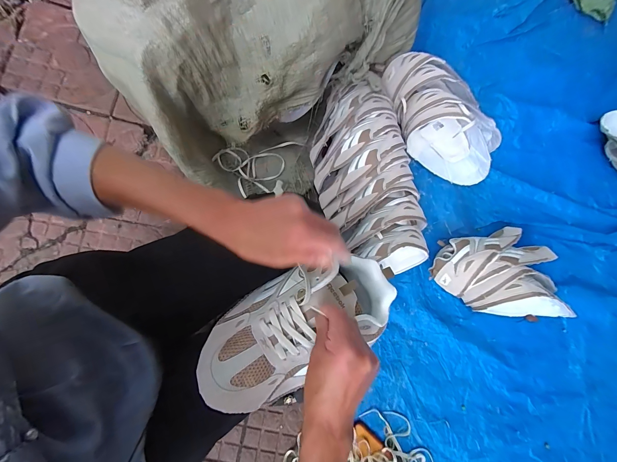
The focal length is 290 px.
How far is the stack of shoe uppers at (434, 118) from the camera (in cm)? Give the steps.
Opposite edges: (392, 58), (482, 181)
Physical span ≈ 37.7 cm
Span in the image = √((482 - 392)² + (181 - 58)²) = 152 px
Depth = focal length · physical span / span in the image = 290 · 37.7 / 152 = 71.9 cm
